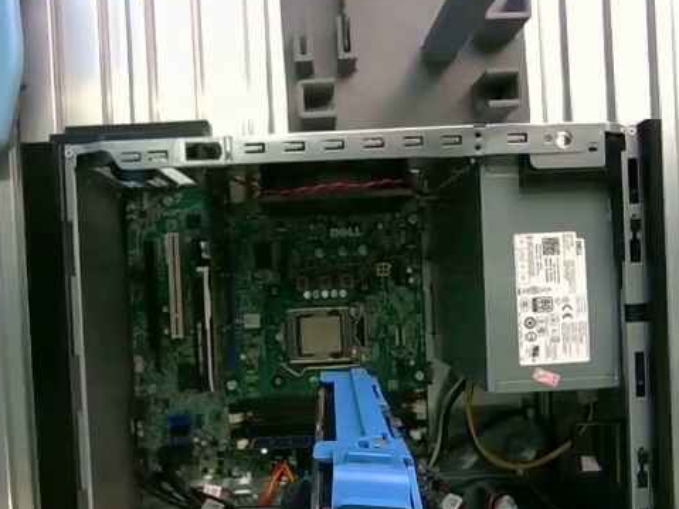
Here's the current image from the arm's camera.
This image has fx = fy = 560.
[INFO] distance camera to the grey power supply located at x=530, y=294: 33.1 centimetres
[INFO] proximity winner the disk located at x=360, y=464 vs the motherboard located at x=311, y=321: The disk
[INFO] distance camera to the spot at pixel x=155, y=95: 47.9 centimetres
